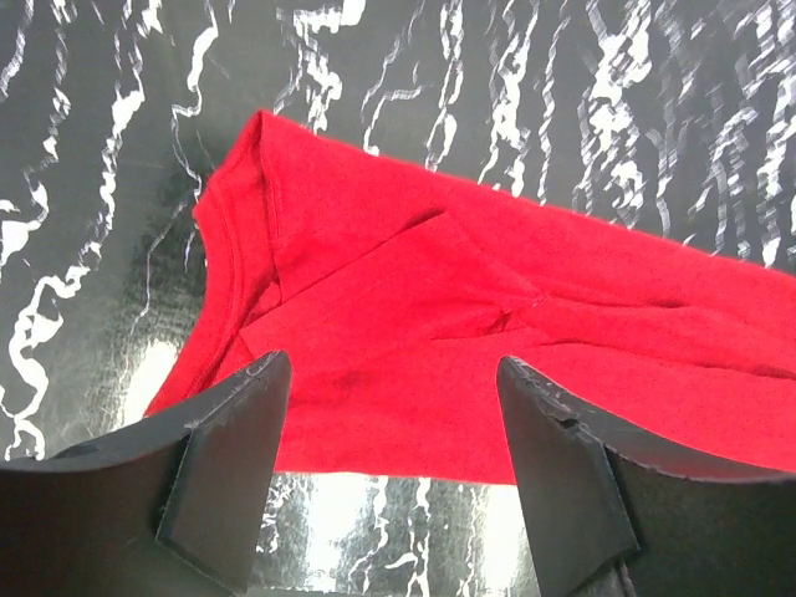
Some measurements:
With 8 centimeters more along my pointing direction, would I still be short of the red cloth seen at x=396, y=276?
A: Yes B: No
Answer: A
